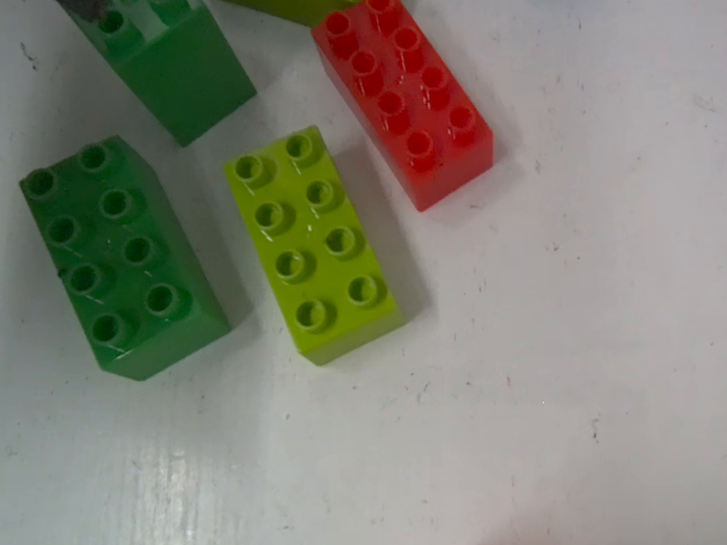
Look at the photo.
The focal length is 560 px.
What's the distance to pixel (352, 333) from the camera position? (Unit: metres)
0.176
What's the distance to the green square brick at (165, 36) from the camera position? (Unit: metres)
0.195
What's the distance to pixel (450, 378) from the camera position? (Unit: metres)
0.182
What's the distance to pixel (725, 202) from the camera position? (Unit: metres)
0.182
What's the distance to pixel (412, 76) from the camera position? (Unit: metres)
0.201
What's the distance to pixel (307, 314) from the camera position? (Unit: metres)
0.178
